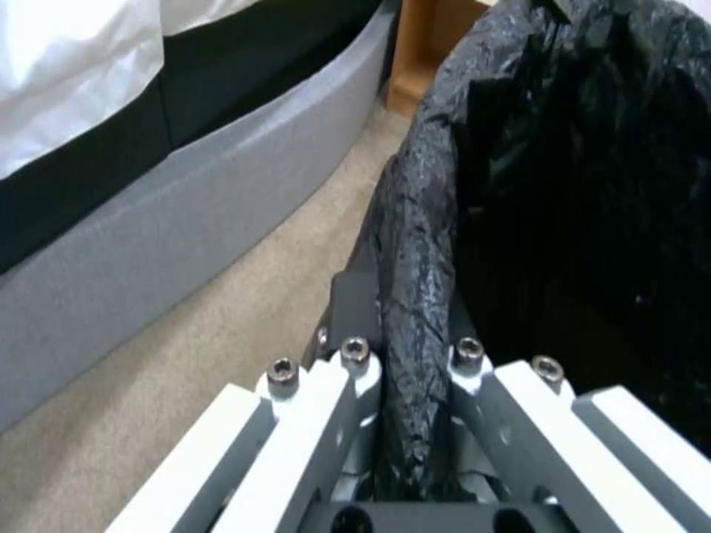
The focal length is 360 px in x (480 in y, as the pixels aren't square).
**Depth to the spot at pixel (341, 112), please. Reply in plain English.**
Depth: 78.4 cm.

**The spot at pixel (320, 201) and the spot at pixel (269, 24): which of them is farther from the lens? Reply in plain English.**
The spot at pixel (320, 201), I'd say.

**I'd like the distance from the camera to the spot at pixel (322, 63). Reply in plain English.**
It's 74.3 cm away.

